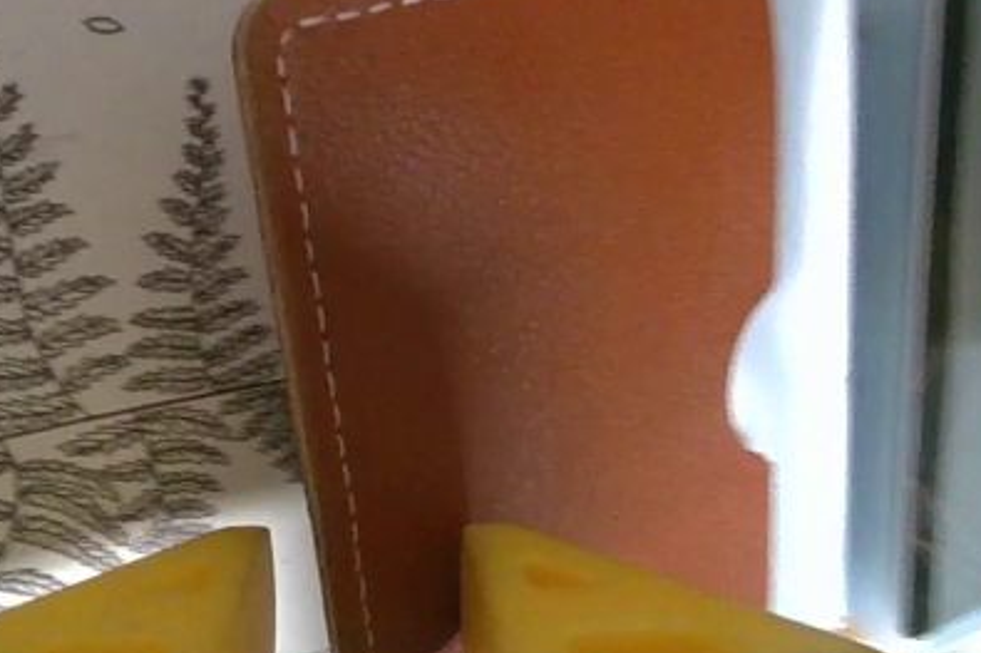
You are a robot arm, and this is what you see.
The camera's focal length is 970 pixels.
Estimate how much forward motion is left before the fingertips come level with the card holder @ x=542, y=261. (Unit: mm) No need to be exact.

Roughly 14 mm

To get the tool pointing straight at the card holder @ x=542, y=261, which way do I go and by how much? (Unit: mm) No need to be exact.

Right 17 mm; up 26 mm

